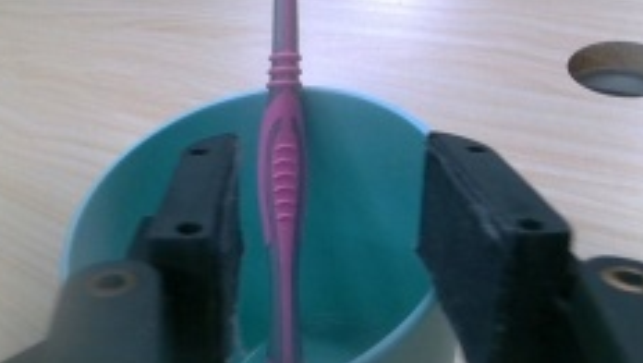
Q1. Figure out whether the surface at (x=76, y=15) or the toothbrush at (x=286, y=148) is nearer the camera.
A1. The toothbrush at (x=286, y=148)

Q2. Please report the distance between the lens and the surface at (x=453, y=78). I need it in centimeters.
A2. About 32.4 cm

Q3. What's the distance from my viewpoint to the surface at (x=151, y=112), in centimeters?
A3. About 34.6 cm

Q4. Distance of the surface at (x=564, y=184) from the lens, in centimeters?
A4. About 25.8 cm

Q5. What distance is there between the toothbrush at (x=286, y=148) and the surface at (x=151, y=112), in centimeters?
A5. About 21.4 cm

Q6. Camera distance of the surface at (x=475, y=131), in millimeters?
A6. About 291 mm

